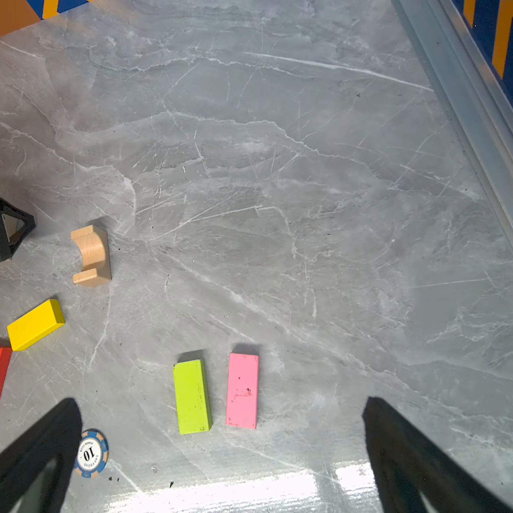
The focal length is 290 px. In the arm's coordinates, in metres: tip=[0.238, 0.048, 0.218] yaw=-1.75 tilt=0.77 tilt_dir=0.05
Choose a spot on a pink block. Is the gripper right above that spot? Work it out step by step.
Pink block: at (243, 371)
Going straight down, the gripper lands at: (261, 360)
Offset right in the picture ≈ -0.017 m
Offset up in the picture ≈ -0.008 m
Picture right, in the arm's axes = (cos(yaw), sin(yaw)) = (cos(-1.75), sin(-1.75)) = (-0.178, -0.984)
Picture up, in the arm's axes = (-sin(yaw), cos(yaw)) = (0.984, -0.178)
Move = offset right × picture right + offset up × picture up = -0.017 × (-0.178, -0.984) + (-0.008) × (0.984, -0.178) = (-0.005, 0.018) m
Goal = tip + move = (0.238, 0.048) + (-0.005, 0.018) = (0.233, 0.066) m
Length of the move = √((-0.005)² + 0.018²) = 0.019 m
Lined up (within 0.02 m)? 0.019 < 0.02, so yes
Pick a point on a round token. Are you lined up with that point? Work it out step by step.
Round token: at (92, 453)
Going straight down, the gripper lands at: (261, 360)
Offset right in the picture ≈ -0.177 m
Offset up in the picture ≈ -0.086 m
Picture right, in the arm's axes = (cos(yaw), sin(yaw)) = (cos(-1.75), sin(-1.75)) = (-0.178, -0.984)
Picture up, in the arm's axes = (-sin(yaw), cos(yaw)) = (0.984, -0.178)
Move = offset right × picture right + offset up × picture up = -0.177 × (-0.178, -0.984) + (-0.086) × (0.984, -0.178) = (-0.053, 0.189) m
Goal = tip + move = (0.238, 0.048) + (-0.053, 0.189) = (0.185, 0.237) m
Length of the move = √((-0.053)² + 0.189²) = 0.196 m
Lined up (within 0.02 m)? 0.196 ≥ 0.02, so no
